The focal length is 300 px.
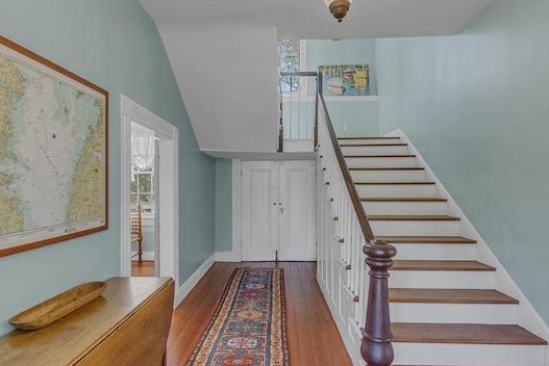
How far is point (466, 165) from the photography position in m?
2.78

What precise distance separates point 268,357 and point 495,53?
288cm

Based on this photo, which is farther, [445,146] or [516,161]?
[445,146]

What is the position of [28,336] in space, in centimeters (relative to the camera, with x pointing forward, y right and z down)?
(108, -91, 57)

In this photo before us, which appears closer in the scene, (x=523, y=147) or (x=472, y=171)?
(x=523, y=147)

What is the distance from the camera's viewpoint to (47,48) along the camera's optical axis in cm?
137

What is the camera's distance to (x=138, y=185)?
530 centimetres

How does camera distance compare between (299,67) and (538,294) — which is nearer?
(538,294)

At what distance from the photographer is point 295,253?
518 cm

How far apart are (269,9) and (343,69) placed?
3.80 meters

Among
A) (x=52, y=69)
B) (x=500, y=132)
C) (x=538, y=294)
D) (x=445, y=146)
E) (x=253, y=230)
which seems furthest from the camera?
(x=253, y=230)

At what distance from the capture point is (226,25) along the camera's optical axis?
2.62 metres

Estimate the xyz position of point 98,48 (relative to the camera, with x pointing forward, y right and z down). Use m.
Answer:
(1.76, -1.01, -0.77)

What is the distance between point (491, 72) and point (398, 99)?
83.7 inches

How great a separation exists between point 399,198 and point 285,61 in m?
4.13

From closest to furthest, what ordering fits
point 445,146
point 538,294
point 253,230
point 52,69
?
point 52,69
point 538,294
point 445,146
point 253,230

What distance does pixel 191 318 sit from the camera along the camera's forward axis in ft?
9.28

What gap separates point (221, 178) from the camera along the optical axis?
5.30 m

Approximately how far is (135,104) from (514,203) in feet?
9.15

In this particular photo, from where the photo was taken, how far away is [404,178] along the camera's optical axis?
3597mm

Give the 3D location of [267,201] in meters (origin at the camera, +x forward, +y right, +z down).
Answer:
(5.26, -0.13, 0.32)

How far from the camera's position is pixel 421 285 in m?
2.32

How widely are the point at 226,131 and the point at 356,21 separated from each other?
6.37ft
